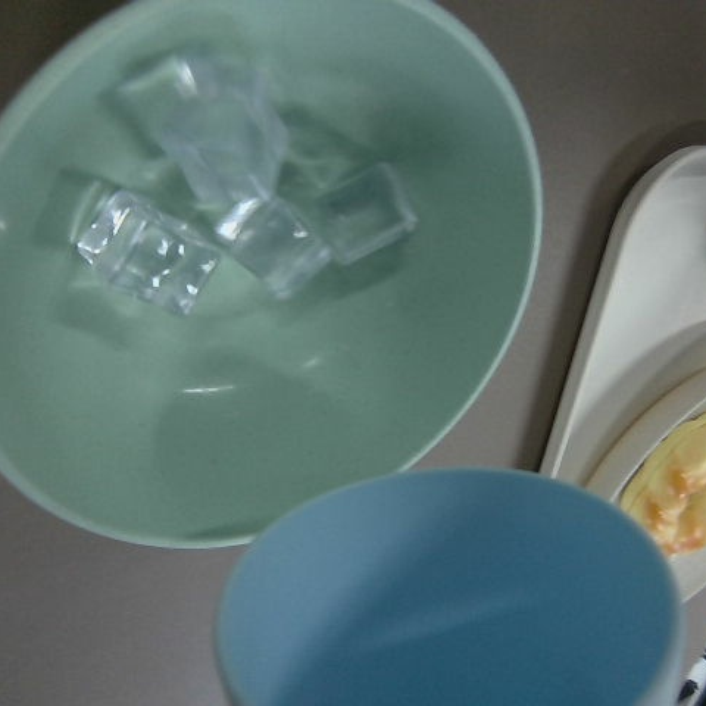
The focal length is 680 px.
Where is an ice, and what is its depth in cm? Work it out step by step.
Pixel: (140, 249)
Opposite edges: (93, 220), (201, 286)
Size in the image = sqrt((201 - 93)^2 + (286 - 220)^2) = 127 px
Physical size: about 3.2 cm
Distance from the camera = focal length * physical size / size in the image = 680 * 3.2 / 127 = 17.1 cm
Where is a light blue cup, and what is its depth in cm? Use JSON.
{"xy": [471, 587], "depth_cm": 15.9}
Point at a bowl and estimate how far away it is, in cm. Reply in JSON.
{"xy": [156, 427], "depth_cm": 19.3}
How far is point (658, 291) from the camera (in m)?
0.301
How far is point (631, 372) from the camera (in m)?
0.320
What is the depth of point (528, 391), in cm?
29.1
